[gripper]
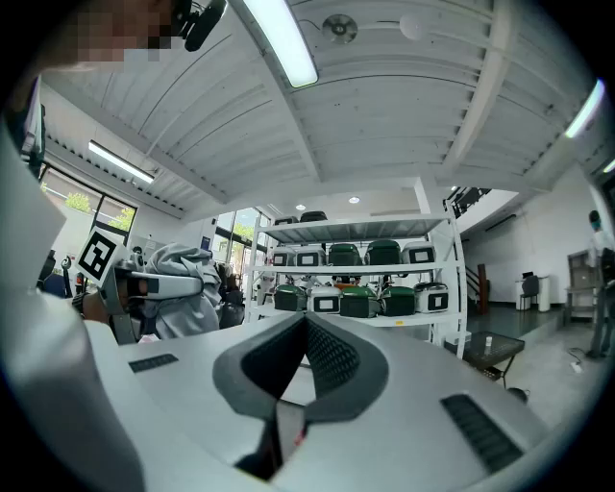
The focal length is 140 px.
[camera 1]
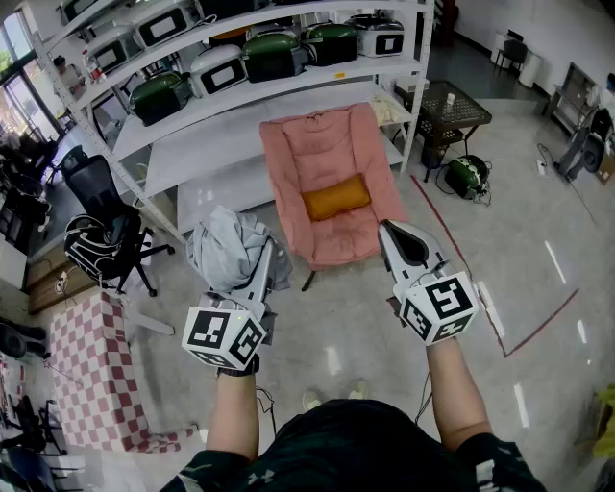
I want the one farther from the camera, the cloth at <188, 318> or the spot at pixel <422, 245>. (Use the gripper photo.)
spot at pixel <422, 245>
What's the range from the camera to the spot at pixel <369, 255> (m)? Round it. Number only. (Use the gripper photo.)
1.2
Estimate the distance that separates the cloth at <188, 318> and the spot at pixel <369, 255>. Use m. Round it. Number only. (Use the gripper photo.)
1.3
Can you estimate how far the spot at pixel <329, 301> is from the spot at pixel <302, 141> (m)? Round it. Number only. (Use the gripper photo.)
1.6
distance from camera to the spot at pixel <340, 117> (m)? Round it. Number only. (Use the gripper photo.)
1.2
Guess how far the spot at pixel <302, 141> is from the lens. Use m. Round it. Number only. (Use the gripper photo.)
1.3
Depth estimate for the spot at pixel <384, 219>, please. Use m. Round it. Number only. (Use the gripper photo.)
1.1
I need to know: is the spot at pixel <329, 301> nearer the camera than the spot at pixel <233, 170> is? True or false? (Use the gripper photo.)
True.
